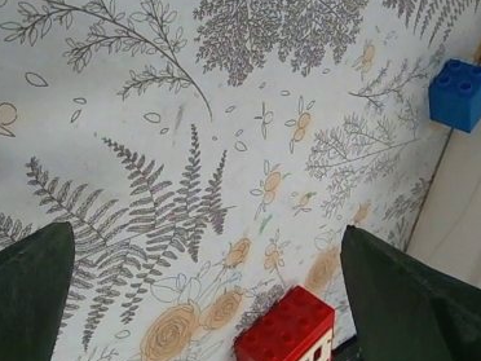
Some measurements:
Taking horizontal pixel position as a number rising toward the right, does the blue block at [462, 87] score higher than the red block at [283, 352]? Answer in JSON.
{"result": "yes"}
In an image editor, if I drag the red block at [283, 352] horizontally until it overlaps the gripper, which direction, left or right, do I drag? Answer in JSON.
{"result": "left"}
